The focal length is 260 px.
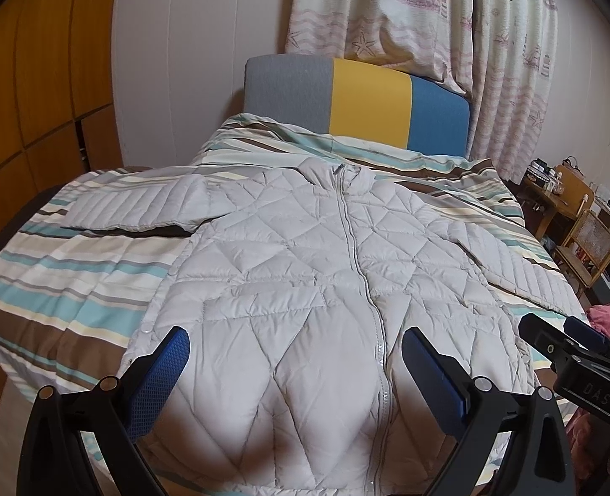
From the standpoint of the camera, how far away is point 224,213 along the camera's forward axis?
41.0 centimetres

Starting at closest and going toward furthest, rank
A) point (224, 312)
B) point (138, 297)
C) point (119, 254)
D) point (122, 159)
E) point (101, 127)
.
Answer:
1. point (224, 312)
2. point (138, 297)
3. point (119, 254)
4. point (101, 127)
5. point (122, 159)

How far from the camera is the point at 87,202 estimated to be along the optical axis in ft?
1.45

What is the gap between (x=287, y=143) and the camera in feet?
2.92

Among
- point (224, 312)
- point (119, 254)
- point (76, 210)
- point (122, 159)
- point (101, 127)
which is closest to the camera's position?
point (224, 312)

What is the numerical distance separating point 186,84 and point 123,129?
1.824 feet

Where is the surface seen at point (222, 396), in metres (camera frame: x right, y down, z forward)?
(-0.070, 0.126, 0.189)

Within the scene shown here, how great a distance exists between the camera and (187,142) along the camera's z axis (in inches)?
55.21

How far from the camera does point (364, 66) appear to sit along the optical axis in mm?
972

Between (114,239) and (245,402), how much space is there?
0.39 m

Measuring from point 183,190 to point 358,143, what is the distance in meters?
0.85

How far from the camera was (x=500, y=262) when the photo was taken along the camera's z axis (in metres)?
0.44

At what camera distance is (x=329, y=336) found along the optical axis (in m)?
0.24

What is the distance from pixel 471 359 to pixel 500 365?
0.180 ft

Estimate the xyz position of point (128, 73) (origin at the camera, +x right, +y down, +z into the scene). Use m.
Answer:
(-1.065, -1.097, 1.050)

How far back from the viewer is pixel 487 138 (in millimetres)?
1122

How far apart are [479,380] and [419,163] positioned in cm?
119.7

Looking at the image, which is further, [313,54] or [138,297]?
[313,54]

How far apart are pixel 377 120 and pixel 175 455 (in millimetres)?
1252

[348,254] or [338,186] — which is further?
[338,186]

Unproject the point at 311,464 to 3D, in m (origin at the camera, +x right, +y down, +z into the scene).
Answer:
(0.008, 0.184, 0.166)

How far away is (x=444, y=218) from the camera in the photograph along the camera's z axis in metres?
0.52

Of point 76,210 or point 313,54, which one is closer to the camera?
point 76,210
